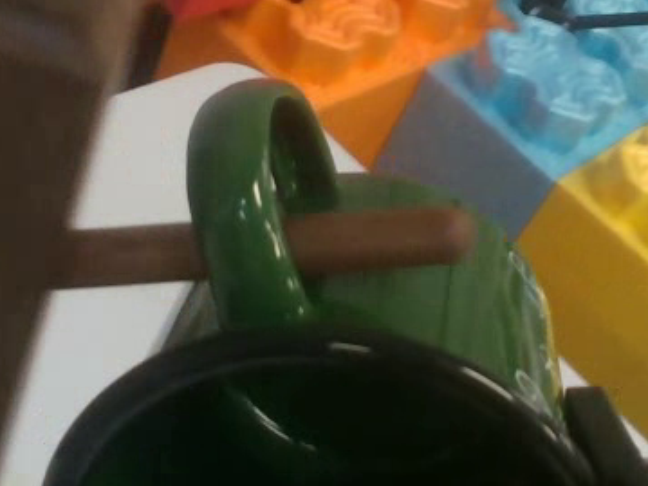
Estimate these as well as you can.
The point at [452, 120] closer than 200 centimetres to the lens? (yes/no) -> Yes
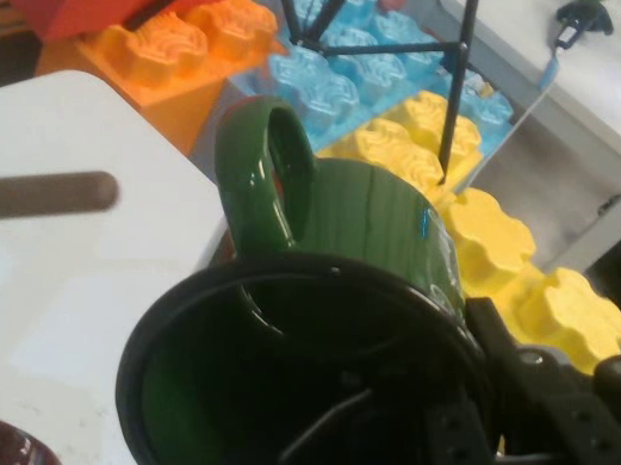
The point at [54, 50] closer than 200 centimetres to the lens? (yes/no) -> Yes
